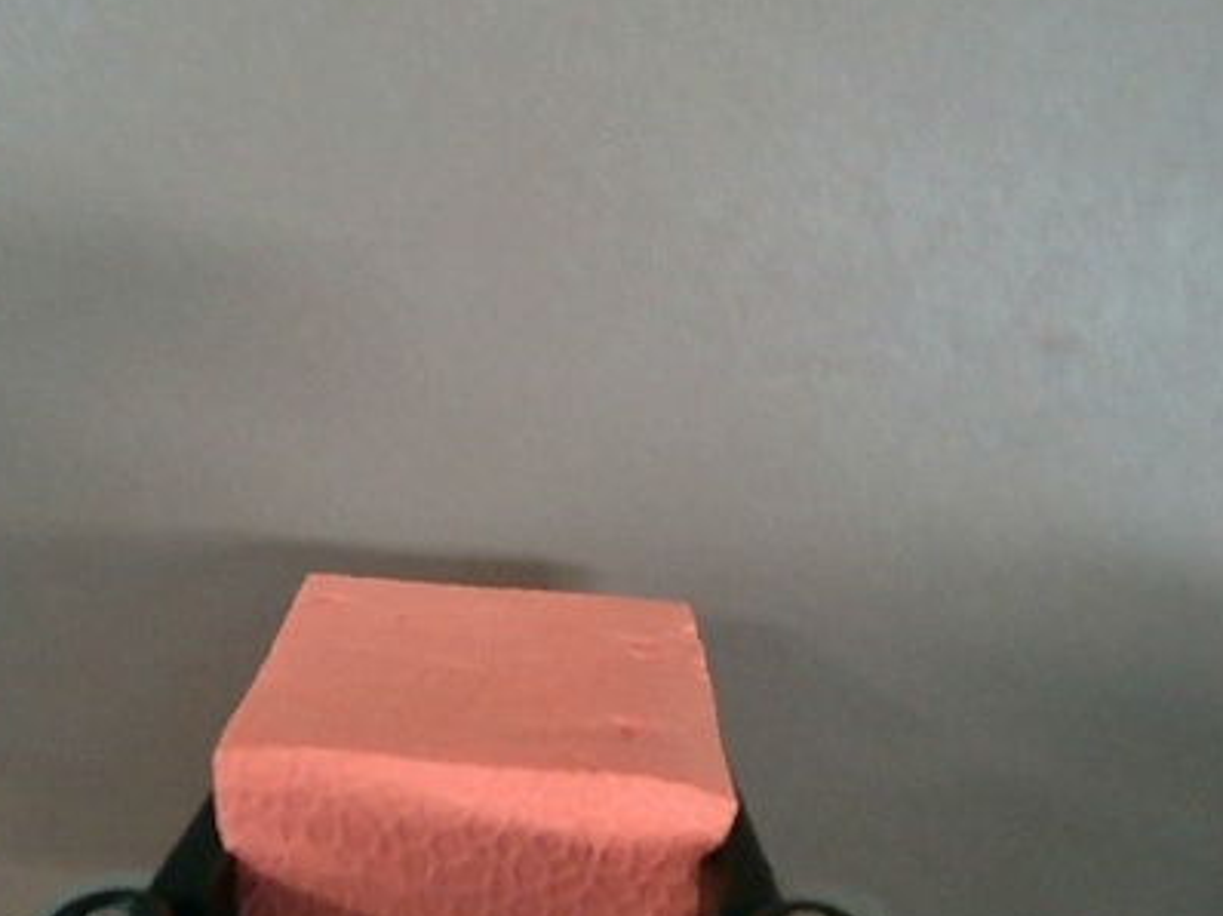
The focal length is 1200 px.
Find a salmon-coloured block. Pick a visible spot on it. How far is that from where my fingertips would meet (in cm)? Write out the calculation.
Where the fingertips would meet: pixel (481, 857), depth ~ 16.4 cm
Salmon-coloured block: pixel (474, 785), depth ~ 12.7 cm
Ahead = object depth - fingertip depth = 12.7 - 16.4 = -3.7 cm
Right of the fingertips ~ 0.2 cm
Down from the fingertips ~ -2.2 cm
Distance = sqrt(ahead**2 + right**2 + down**2) = sqrt((-3.7)**2 + 0.2**2 + (-2.2)**2) = 4.3 cm
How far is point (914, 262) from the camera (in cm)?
21.3
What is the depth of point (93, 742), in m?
0.213
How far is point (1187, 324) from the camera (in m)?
0.218
